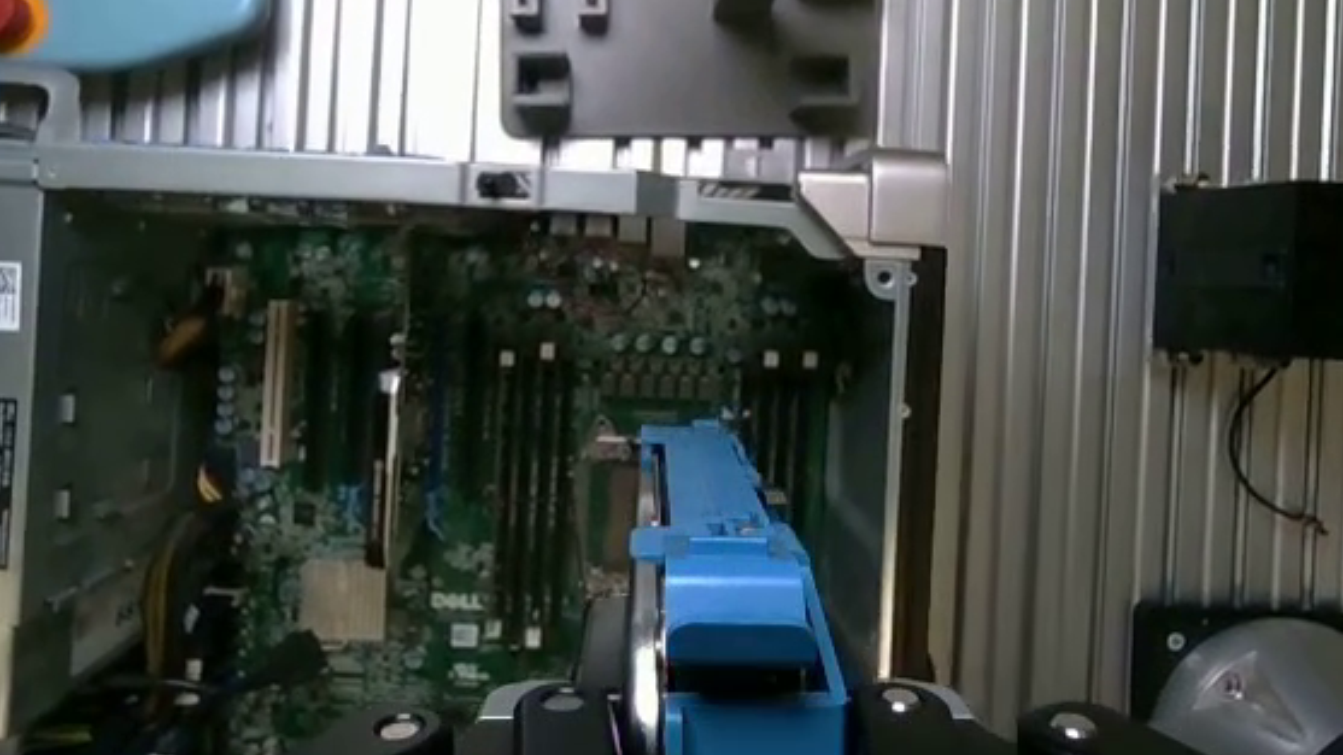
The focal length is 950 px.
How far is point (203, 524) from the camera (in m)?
0.430
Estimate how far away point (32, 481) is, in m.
0.358
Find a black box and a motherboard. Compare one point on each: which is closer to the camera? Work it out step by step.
Black box: pixel (1271, 271), depth ≈ 43.9 cm
Motherboard: pixel (440, 391), depth ≈ 49.9 cm
Depths: 43.9 < 49.9
Closer: black box
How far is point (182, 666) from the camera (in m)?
0.429
